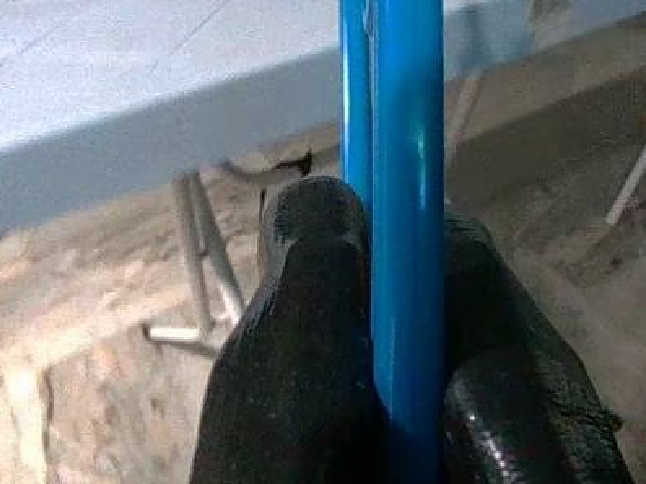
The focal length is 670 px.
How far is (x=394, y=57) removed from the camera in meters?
0.061

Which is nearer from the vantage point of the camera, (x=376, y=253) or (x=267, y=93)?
(x=376, y=253)

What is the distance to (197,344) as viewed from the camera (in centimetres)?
113.1

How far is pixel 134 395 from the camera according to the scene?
107.7 centimetres

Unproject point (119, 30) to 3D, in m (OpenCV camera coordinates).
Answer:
(-0.115, -0.119, 0.365)

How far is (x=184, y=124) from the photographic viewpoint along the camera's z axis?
30.0 centimetres

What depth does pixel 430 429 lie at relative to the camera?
0.062 m

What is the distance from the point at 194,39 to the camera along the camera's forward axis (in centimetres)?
33.0

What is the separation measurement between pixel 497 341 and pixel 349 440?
1.8 centimetres

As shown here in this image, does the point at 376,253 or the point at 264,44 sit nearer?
the point at 376,253

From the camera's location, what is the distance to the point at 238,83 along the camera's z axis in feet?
0.988

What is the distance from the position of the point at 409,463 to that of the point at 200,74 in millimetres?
259

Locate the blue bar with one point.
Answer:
(396,118)

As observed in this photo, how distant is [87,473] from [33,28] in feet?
2.497

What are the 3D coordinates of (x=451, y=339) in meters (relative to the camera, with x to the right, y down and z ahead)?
(0.013, 0.009, 0.066)

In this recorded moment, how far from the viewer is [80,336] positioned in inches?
47.26

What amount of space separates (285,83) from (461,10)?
0.339 ft

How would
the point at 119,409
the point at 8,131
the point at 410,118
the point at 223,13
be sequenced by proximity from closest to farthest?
the point at 410,118 < the point at 8,131 < the point at 223,13 < the point at 119,409
